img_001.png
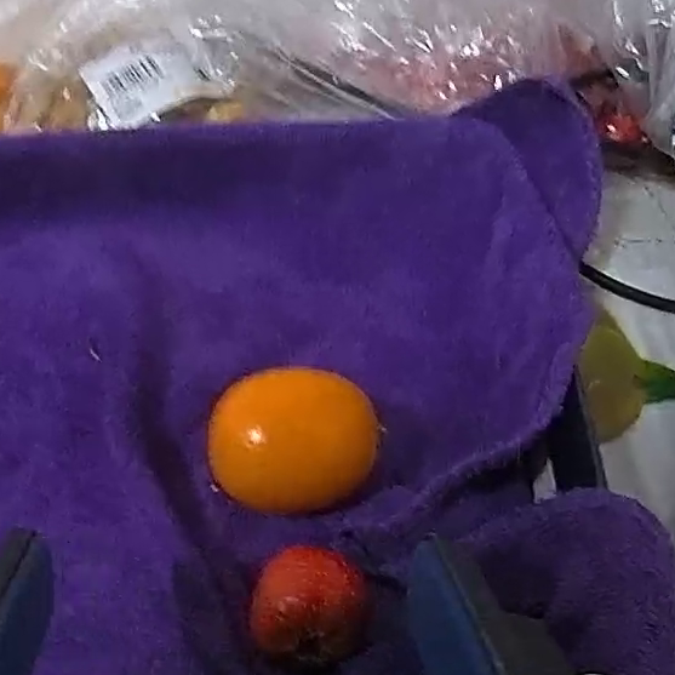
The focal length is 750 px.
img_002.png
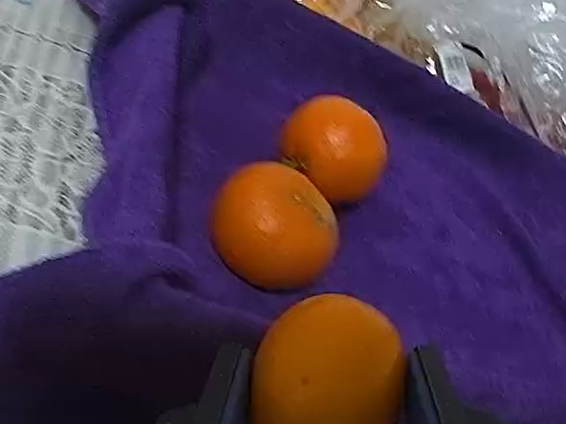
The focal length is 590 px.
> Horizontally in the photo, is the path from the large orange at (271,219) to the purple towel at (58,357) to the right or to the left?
left
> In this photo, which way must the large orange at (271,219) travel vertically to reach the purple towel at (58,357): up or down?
down
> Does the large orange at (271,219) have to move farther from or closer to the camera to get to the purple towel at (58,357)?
closer
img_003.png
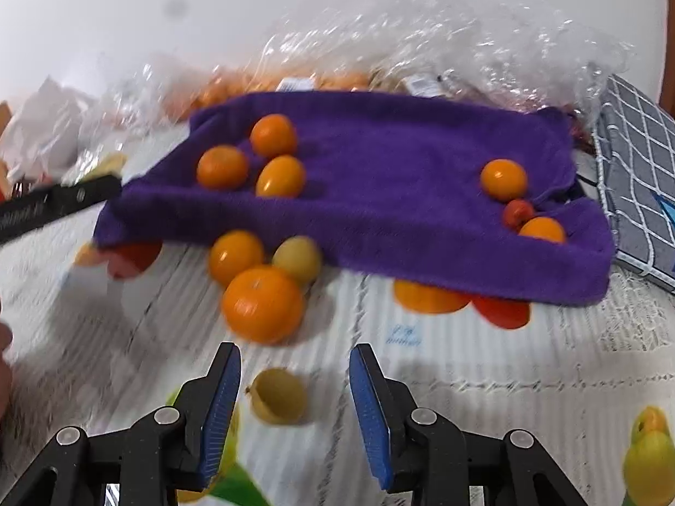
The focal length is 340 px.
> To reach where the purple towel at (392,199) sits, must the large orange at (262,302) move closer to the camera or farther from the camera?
farther
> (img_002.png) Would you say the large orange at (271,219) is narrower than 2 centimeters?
No.
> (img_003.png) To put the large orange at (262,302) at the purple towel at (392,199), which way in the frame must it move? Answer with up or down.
up
